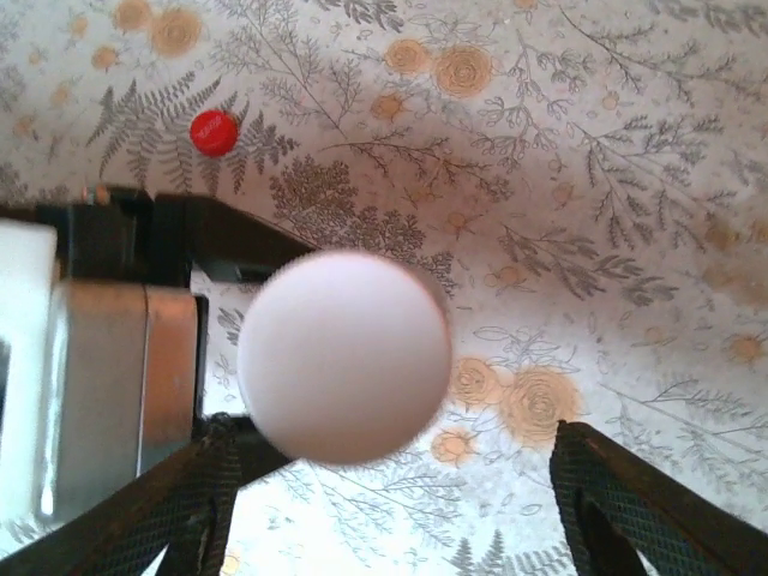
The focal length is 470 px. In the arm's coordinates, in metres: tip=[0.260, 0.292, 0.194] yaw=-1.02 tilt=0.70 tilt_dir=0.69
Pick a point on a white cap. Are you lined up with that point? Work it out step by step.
White cap: pixel (345, 348)
Going straight down, the gripper lands at: (395, 448)
Error right in the picture ≈ -0.007 m
Error up in the picture ≈ 0.018 m
Picture right, in the arm's axes = (cos(yaw), sin(yaw)) = (cos(-1.02), sin(-1.02)) = (0.523, -0.852)
Picture up, in the arm's axes = (-sin(yaw), cos(yaw)) = (0.852, 0.523)
Move = error right · picture right + error up · picture up = -0.007 · (0.523, -0.852) + 0.018 · (0.852, 0.523) = (0.012, 0.015) m
Target = tip + move = (0.260, 0.292) + (0.012, 0.015) = (0.272, 0.307) m
Distance to move = √(0.012² + 0.015²) = 0.019 m
Lined up (within 0.02 m)? 0.019 < 0.02, so yes
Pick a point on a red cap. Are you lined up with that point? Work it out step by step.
Red cap: pixel (214, 129)
Going straight down, the gripper lands at: (395, 448)
Error right in the picture ≈ -0.138 m
Error up in the picture ≈ 0.187 m
Picture right, in the arm's axes = (cos(yaw), sin(yaw)) = (cos(-1.02), sin(-1.02)) = (0.523, -0.852)
Picture up, in the arm's axes = (-sin(yaw), cos(yaw)) = (0.852, 0.523)
Move = error right · picture right + error up · picture up = -0.138 · (0.523, -0.852) + 0.187 · (0.852, 0.523) = (0.087, 0.215) m
Target = tip + move = (0.260, 0.292) + (0.087, 0.215) = (0.347, 0.507) m
Distance to move = √(0.087² + 0.215²) = 0.232 m
Lined up (within 0.02 m)? 0.232 ≥ 0.02, so no
